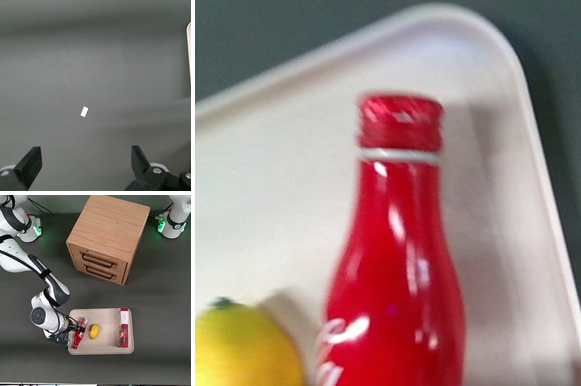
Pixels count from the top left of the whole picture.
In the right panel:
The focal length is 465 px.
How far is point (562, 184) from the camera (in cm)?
16.7
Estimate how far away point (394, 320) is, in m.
0.144
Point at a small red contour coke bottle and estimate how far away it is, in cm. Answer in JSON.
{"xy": [392, 367], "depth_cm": 14.4}
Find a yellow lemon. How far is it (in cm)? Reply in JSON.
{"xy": [228, 381], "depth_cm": 17.0}
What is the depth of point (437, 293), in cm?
14.9
